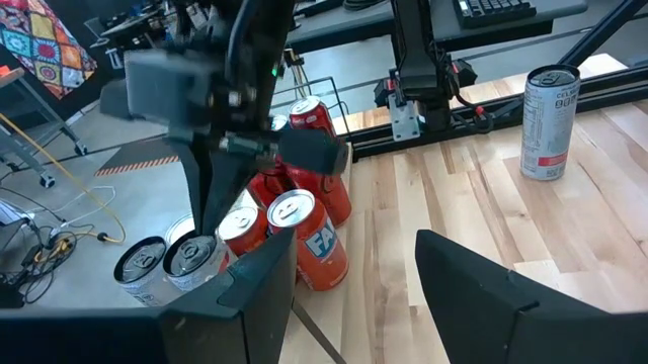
Depth reading at the spot at [624, 122]? Use feet.
1.7
Pick the nearer of the spot at [72, 182] and the spot at [537, 51].
spot at [537, 51]
Which is farther from the spot the photo was taken from, the spot at [356, 18] or the spot at [79, 202]?
spot at [79, 202]
Which object lies further away from the lens, the spot at [145, 162] or the spot at [447, 236]?
spot at [145, 162]
dist the spot at [145, 162] to the spot at [72, 182]? Use feet.
2.8
